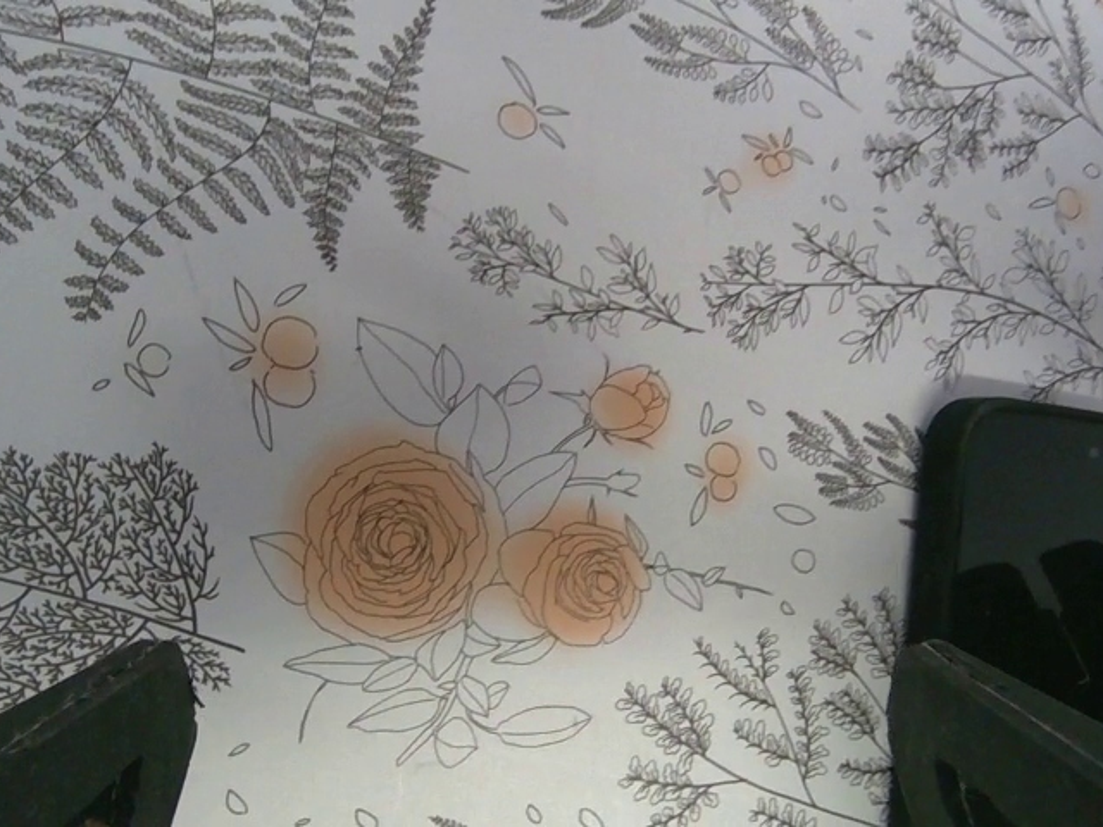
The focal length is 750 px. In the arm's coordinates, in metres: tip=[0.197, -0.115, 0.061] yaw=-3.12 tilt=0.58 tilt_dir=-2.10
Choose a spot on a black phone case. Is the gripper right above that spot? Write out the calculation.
Black phone case: pixel (938, 481)
Going straight down, the gripper lands at: (450, 596)
Error right in the picture ≈ 0.119 m
Error up in the picture ≈ 0.020 m
Picture right, in the arm's axes = (cos(yaw), sin(yaw)) = (cos(-3.12), sin(-3.12)) = (-1.000, -0.022)
Picture up, in the arm's axes = (-sin(yaw), cos(yaw)) = (0.022, -1.000)
Move = error right * picture right + error up * picture up = 0.119 * (-1.000, -0.022) + 0.020 * (0.022, -1.000) = (-0.119, -0.023) m
Goal = tip + move = (0.197, -0.115) + (-0.119, -0.023) = (0.078, -0.138) m
Distance to move = sqrt((-0.119)^2 + (-0.023)^2) = 0.121 m
Lined up (within 0.02 m)? 0.121 >= 0.02, so no
